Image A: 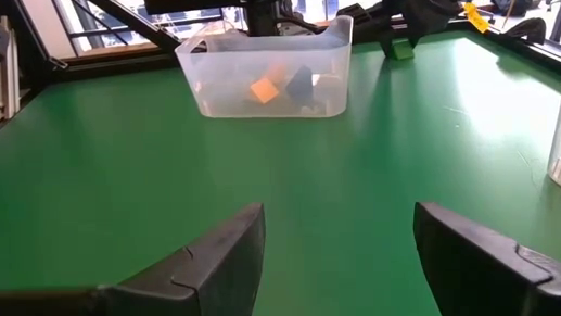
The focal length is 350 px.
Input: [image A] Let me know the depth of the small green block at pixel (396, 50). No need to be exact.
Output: Depth: 530 millimetres.
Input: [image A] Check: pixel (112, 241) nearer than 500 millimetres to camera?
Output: yep
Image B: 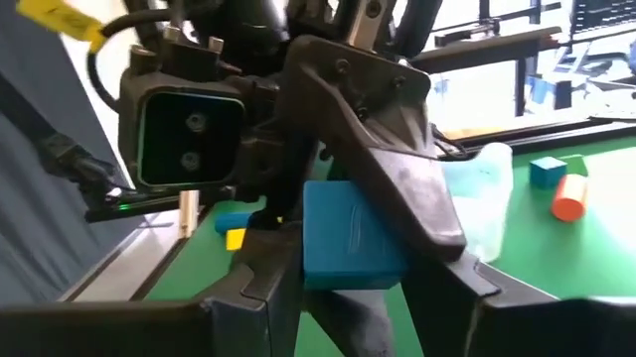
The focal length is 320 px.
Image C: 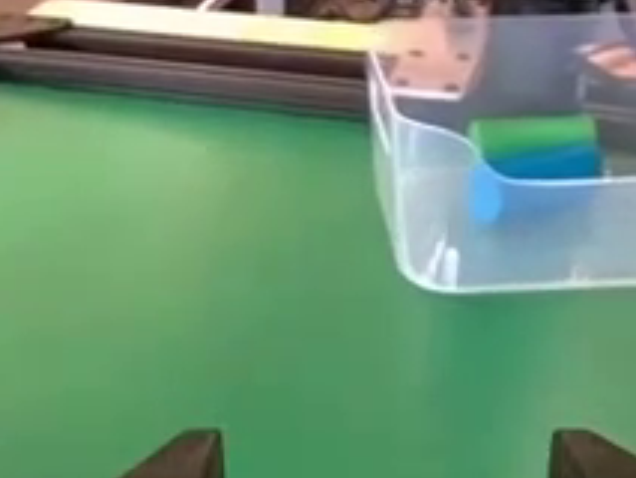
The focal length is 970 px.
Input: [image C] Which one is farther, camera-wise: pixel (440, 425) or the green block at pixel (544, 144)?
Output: The green block at pixel (544, 144) sits farther back.
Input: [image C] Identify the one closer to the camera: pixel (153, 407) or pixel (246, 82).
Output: pixel (153, 407)
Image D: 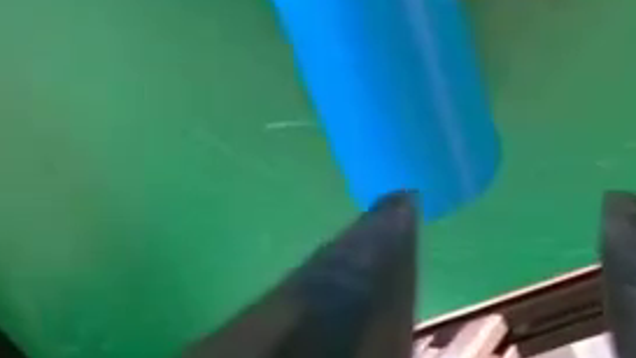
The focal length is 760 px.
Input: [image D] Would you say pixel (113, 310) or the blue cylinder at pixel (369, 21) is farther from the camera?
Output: Pixel (113, 310) sits farther back.
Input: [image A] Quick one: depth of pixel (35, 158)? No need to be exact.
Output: Close to 405 millimetres.
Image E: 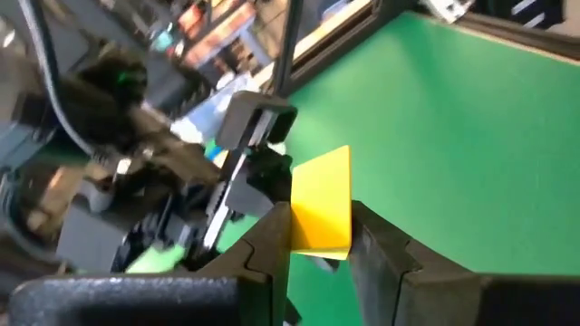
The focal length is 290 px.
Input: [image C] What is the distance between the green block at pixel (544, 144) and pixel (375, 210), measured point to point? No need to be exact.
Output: They're about 90 millimetres apart.
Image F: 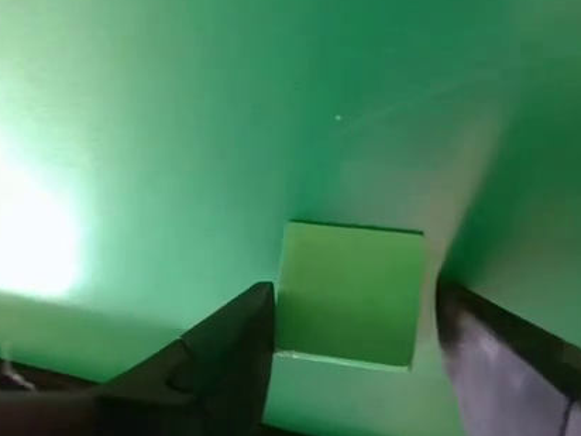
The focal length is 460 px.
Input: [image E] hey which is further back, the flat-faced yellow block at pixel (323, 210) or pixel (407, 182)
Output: Pixel (407, 182) is the more distant one.
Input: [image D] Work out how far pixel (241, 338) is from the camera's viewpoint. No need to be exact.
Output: Depth: 67 millimetres.
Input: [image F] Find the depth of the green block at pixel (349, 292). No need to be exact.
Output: The green block at pixel (349, 292) sits about 93 millimetres away.
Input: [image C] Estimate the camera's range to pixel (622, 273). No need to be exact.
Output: It's about 424 millimetres away.
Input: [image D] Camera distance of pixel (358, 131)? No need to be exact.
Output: Roughly 130 millimetres from the viewpoint.
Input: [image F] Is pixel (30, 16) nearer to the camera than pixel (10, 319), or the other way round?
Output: pixel (30, 16)
